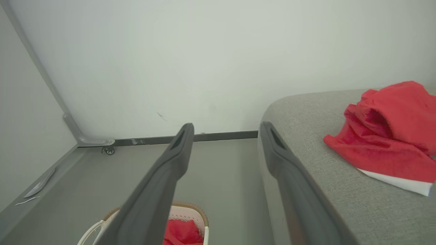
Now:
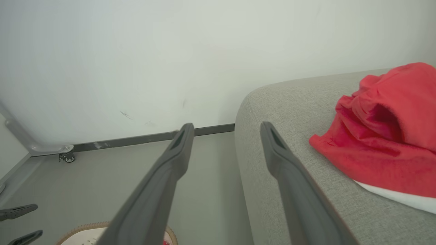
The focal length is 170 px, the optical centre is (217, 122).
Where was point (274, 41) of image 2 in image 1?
[298, 58]
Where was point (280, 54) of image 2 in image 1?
[302, 69]
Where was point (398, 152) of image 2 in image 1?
[389, 146]
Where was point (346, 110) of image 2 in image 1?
[352, 114]
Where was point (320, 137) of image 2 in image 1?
[332, 137]
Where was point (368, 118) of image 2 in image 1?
[366, 119]
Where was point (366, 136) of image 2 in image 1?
[366, 134]
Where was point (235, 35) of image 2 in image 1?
[263, 52]
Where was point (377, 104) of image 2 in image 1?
[371, 109]
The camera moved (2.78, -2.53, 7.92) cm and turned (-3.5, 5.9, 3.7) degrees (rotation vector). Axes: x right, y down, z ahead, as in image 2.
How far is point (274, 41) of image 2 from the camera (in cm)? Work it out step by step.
Same point in image 1: (298, 58)
Lens distortion: small
Corrected for the turn = (298, 58) rotated by (3.5, -5.9, -3.7) degrees = (275, 44)
Parallax in y = 44 − 41 = 3 px, too small to triangulate
Depth ≈ 57.0 cm
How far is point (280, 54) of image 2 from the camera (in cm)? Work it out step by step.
Same point in image 1: (302, 69)
Lens distortion: small
Corrected for the turn = (302, 69) rotated by (3.5, -5.9, -3.7) degrees = (279, 55)
Parallax in x = 279 − 280 = -1 px, too small to triangulate
Depth ≈ 59.8 cm
